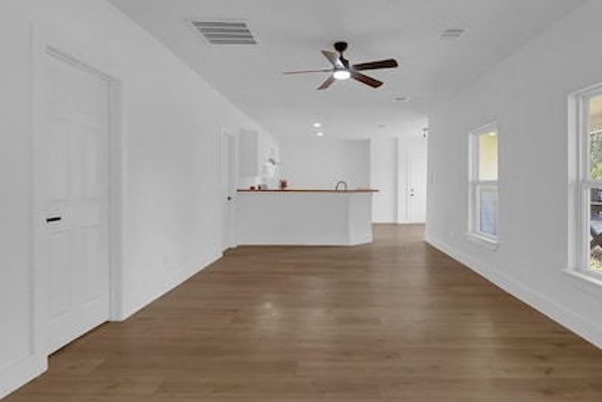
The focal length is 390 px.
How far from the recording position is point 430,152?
7361 mm

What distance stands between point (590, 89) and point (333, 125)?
6.44m

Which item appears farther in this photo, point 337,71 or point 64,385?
point 337,71

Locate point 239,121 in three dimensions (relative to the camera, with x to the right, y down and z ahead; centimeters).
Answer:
(-108, -146, 730)

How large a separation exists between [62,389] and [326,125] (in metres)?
7.37

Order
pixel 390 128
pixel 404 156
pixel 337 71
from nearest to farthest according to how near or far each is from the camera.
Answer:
pixel 337 71
pixel 390 128
pixel 404 156

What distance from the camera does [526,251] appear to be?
3.65 m

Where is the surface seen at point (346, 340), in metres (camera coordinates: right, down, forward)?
(0.36, 1.03, 2.90)

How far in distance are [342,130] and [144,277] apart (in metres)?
6.66

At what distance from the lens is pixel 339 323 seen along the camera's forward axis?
3.28 meters

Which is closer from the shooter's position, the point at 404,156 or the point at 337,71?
the point at 337,71

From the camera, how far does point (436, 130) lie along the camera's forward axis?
691 cm

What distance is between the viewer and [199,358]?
106 inches

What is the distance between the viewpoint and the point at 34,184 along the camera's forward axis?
2.49m

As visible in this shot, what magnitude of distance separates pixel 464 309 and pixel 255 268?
293 cm

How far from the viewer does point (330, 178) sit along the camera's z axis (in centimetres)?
1170

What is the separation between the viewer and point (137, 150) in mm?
3660

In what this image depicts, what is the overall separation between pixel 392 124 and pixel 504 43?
16.0 ft

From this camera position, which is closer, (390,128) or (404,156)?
(390,128)

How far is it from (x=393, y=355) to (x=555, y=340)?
1.26 m

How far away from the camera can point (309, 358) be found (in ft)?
8.63

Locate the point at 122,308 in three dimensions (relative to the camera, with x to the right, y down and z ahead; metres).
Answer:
(-1.47, 0.90, 3.52)

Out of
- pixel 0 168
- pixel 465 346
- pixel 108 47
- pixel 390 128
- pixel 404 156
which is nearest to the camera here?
pixel 0 168
